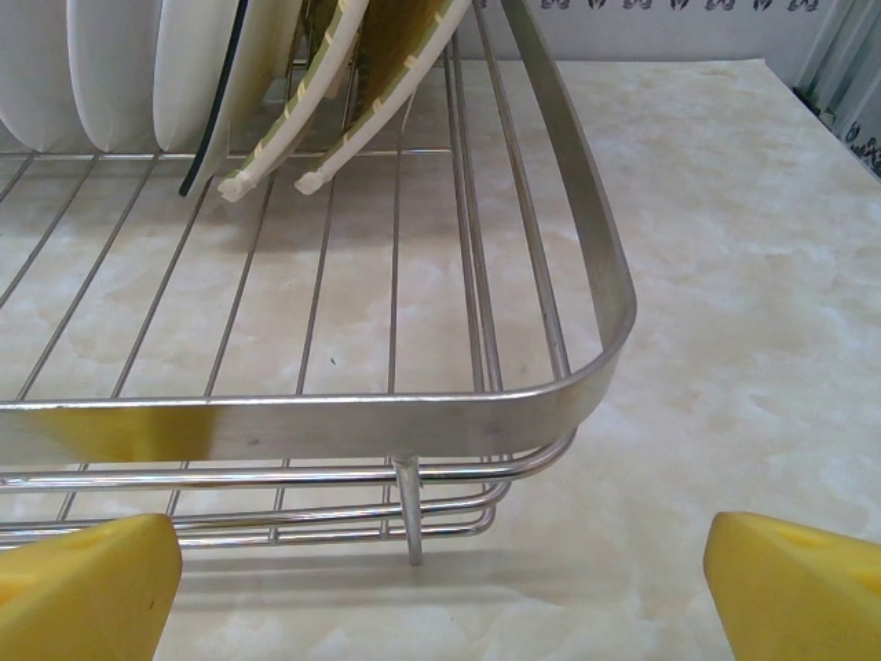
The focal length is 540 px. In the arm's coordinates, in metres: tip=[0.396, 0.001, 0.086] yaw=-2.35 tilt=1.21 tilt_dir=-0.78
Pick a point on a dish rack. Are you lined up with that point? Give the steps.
Dish rack: pixel (512, 433)
Where the gripper would land if lowered vertically: (446, 653)
Gap right in the image ≈ 0.011 m
Gap up in the image ≈ 0.010 m
Image right, in the arm's axes = (cos(yaw), sin(yaw)) = (cos(-2.35), sin(-2.35)) = (-0.703, -0.711)
Image up, in the arm's axes = (-sin(yaw), cos(yaw)) = (0.711, -0.703)
Move = gap right × image right + gap up × image up = 0.011 × (-0.703, -0.711) + 0.010 × (0.711, -0.703) = (-0.001, -0.015) m
New position = tip + move = (0.396, 0.001) + (-0.001, -0.015) = (0.395, -0.014) m
Length of the move = √((-0.001)² + (-0.015)²) = 0.015 m
Lined up (within 0.02 m)? 0.015 < 0.02, so yes
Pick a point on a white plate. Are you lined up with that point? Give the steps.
White plate: pixel (112, 33)
Where the gripper would land if lowered vertically: (446, 653)
Gap right in the image ≈ -0.126 m
Gap up in the image ≈ 0.190 m
Image right, in the arm's axes = (cos(yaw), sin(yaw)) = (cos(-2.35), sin(-2.35)) = (-0.703, -0.711)
Image up, in the arm's axes = (-sin(yaw), cos(yaw)) = (0.711, -0.703)
Move = gap right × image right + gap up × image up = -0.126 × (-0.703, -0.711) + 0.190 × (0.711, -0.703) = (0.224, -0.044) m
New position = tip + move = (0.396, 0.001) + (0.224, -0.044) = (0.620, -0.043) m
Length of the move = √(0.224² + (-0.044)²) = 0.228 m
Lined up (within 0.02 m)? 0.228 ≥ 0.02, so no
